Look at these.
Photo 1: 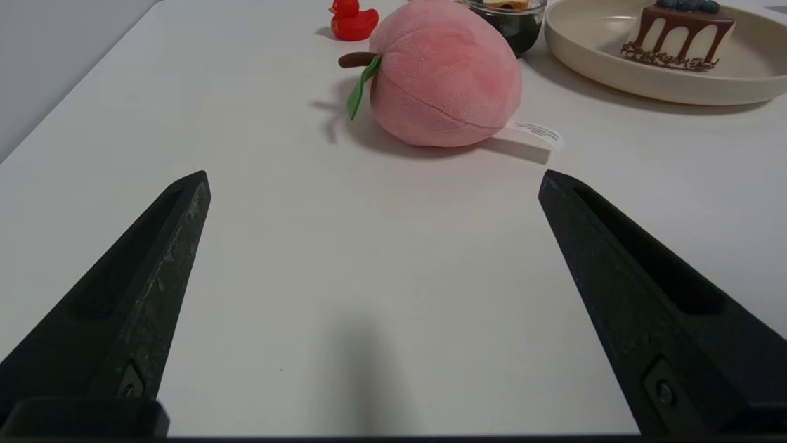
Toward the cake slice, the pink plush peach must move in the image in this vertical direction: up.
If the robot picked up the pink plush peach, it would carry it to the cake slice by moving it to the right in the frame.
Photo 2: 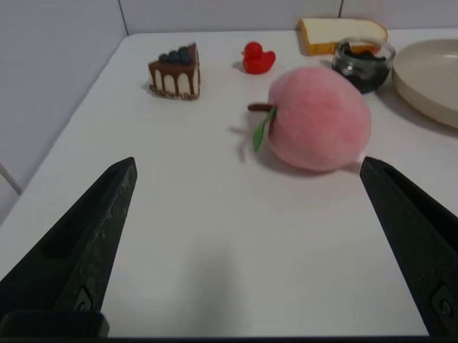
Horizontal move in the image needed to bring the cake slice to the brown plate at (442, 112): right.
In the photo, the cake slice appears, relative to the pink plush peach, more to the left.
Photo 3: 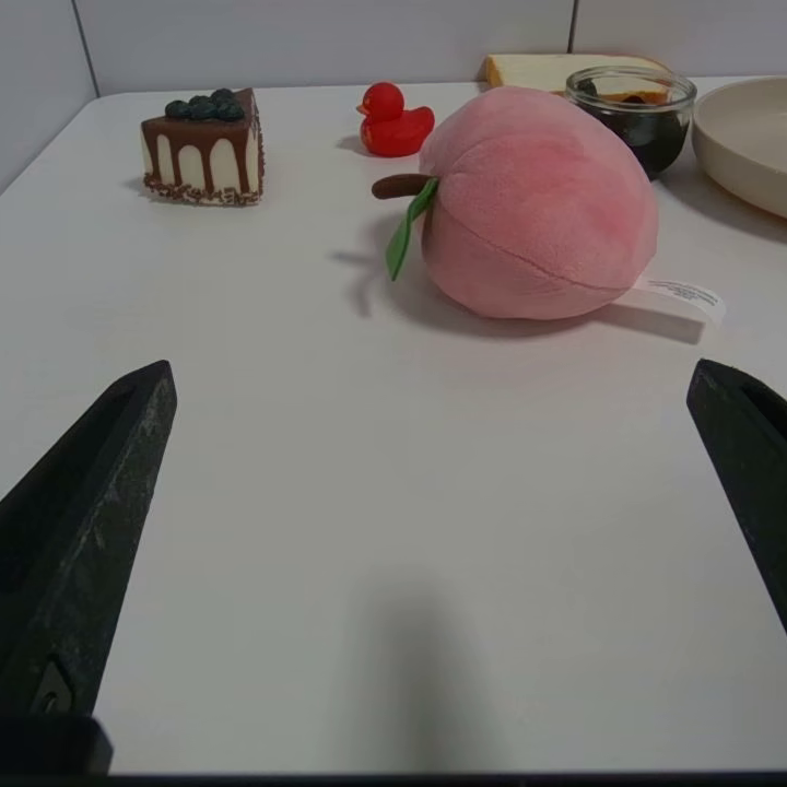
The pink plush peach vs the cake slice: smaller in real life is the cake slice.
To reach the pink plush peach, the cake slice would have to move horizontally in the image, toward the right.
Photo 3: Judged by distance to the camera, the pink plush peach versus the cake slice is closer.
